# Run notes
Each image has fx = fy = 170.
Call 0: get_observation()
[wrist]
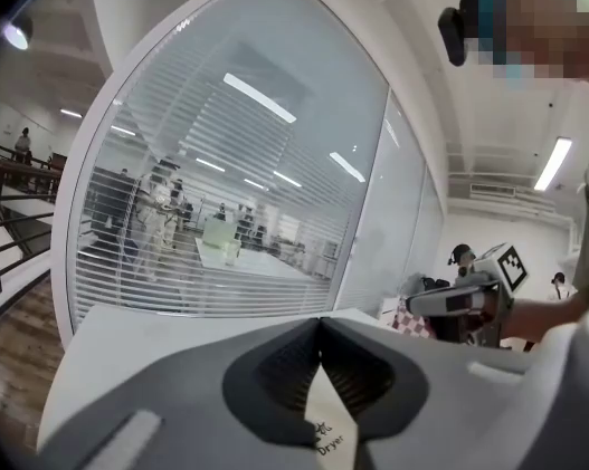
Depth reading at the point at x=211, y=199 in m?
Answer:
approximately 0.468 metres
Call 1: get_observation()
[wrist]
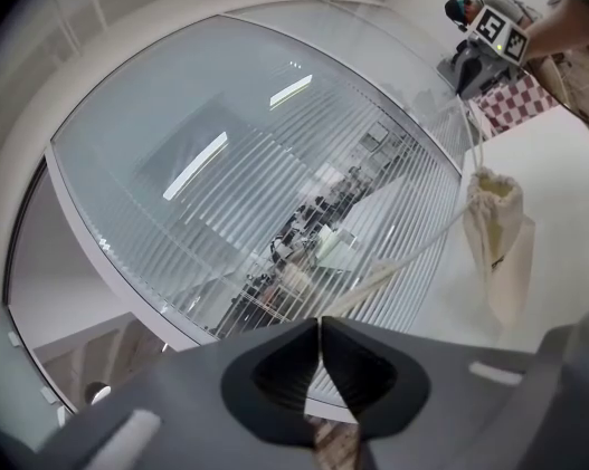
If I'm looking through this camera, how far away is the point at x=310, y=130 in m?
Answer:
approximately 0.465 metres
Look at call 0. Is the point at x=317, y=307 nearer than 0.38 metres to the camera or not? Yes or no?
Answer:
no
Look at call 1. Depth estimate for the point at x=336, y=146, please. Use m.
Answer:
approximately 0.473 metres
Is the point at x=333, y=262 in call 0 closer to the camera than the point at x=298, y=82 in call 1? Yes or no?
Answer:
no
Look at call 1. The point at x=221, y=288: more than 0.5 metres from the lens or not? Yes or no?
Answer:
no
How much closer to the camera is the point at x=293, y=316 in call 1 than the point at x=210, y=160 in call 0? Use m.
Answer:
0.059 metres
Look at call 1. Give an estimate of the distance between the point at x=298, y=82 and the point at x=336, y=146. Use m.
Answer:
approximately 0.302 metres
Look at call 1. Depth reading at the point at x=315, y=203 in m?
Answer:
approximately 0.441 metres
